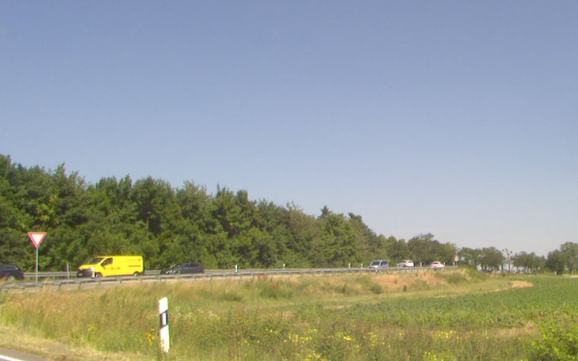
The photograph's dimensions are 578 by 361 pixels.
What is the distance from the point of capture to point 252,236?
7438 cm

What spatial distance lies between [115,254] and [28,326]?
43127mm

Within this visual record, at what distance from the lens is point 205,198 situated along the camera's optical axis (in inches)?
3166

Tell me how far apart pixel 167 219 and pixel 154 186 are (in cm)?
381

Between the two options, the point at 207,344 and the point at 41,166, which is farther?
the point at 41,166

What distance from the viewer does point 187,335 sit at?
44.9 ft

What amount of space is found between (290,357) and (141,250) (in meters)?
52.9

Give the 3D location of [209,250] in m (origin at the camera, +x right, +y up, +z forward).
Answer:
(-8.76, -7.64, 70.23)

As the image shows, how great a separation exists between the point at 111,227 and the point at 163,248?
23.4 ft

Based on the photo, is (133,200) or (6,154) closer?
(6,154)

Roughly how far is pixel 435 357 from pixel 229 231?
69.2m

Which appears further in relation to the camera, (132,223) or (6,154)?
(132,223)

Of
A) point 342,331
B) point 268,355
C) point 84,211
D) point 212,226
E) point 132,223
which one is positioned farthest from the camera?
point 212,226

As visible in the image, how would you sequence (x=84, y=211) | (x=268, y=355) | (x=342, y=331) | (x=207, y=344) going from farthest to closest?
(x=84, y=211) > (x=207, y=344) > (x=342, y=331) > (x=268, y=355)

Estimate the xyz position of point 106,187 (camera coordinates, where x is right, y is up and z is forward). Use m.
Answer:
(-18.44, -0.84, 67.06)

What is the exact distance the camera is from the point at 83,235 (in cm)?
5809

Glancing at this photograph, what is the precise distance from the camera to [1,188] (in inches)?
2167

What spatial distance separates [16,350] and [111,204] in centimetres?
5417

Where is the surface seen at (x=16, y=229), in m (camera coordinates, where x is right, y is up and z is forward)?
(-22.42, -4.13, 54.73)

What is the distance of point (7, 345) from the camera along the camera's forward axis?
12.5 metres

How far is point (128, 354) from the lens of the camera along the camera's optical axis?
10.4 metres

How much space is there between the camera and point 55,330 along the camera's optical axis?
16.0 meters

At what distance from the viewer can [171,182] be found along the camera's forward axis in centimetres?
7069
